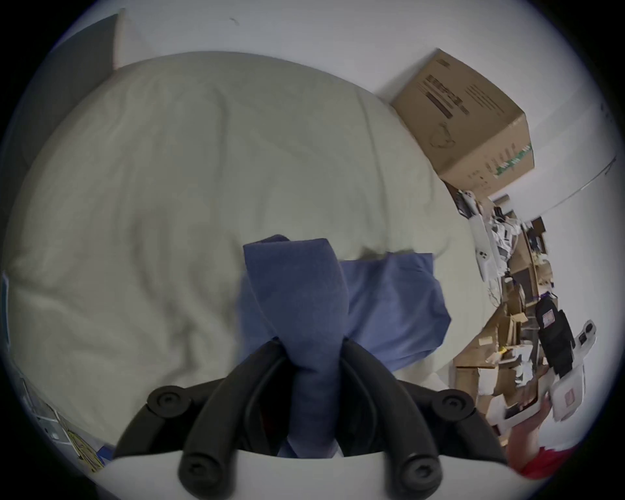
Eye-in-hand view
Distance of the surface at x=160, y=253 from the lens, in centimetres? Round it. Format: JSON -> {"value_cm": 16}
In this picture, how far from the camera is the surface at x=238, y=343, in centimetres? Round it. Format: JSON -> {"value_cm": 17}
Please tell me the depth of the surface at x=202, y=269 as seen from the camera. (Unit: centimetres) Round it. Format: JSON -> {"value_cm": 18}
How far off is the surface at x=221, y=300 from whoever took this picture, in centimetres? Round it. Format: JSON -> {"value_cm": 18}
